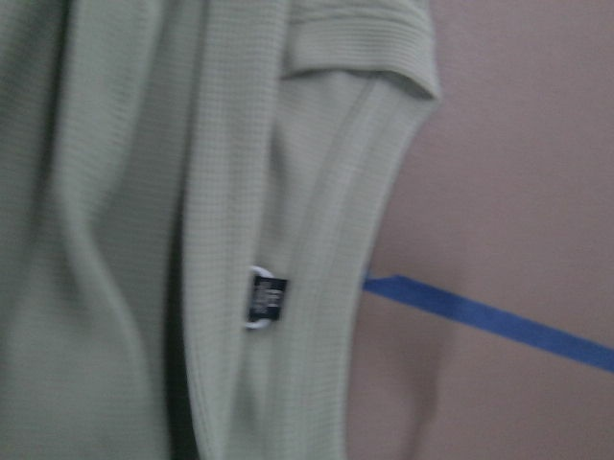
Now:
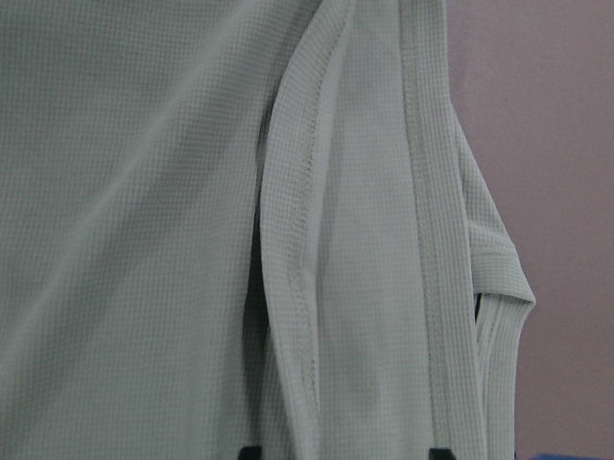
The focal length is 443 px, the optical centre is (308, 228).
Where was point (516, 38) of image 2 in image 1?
out of view
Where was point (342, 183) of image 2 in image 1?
out of view
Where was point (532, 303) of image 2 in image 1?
[436, 100]
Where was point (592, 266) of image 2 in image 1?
[520, 86]
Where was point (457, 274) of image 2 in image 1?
[349, 34]
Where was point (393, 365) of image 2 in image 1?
[240, 117]
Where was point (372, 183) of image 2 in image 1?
out of view
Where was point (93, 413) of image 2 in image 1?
out of view
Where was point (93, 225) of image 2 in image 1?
out of view
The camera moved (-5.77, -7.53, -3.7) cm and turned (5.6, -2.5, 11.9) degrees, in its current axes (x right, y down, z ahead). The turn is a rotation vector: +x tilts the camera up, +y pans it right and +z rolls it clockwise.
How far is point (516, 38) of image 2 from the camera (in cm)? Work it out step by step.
Same point in image 1: out of view, so can't triangulate
Estimated depth ≈ 23.0 cm
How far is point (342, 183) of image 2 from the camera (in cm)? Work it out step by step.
Same point in image 1: out of view, so can't triangulate
Estimated depth ≈ 20.0 cm
